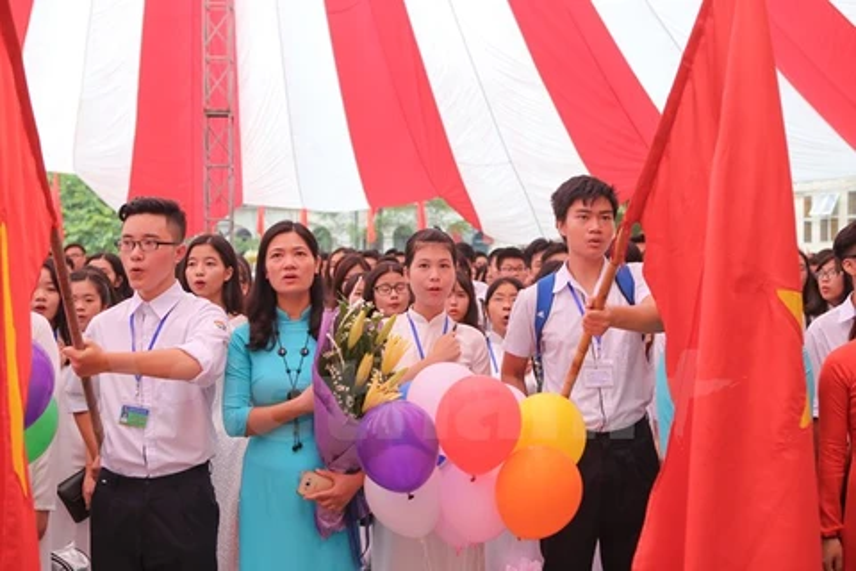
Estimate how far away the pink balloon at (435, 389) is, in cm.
262.5
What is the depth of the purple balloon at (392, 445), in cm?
245.7
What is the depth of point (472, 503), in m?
2.619
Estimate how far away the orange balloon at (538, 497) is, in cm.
249.0
